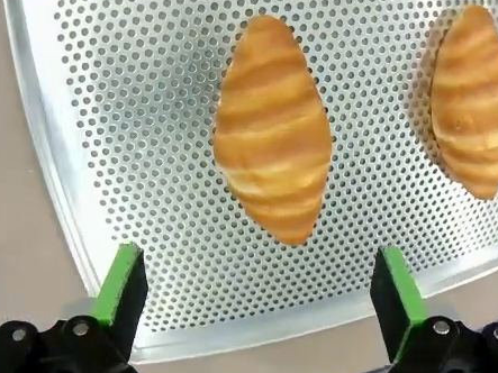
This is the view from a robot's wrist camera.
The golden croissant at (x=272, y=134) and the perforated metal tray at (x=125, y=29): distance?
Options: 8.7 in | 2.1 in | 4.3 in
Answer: 4.3 in
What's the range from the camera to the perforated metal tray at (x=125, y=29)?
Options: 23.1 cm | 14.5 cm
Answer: 23.1 cm
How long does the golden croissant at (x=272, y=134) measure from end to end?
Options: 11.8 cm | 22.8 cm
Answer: 11.8 cm
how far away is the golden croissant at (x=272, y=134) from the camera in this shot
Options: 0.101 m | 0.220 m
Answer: 0.220 m
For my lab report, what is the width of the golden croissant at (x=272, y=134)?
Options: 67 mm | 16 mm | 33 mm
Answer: 67 mm
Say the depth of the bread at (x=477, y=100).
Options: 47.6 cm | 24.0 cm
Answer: 24.0 cm
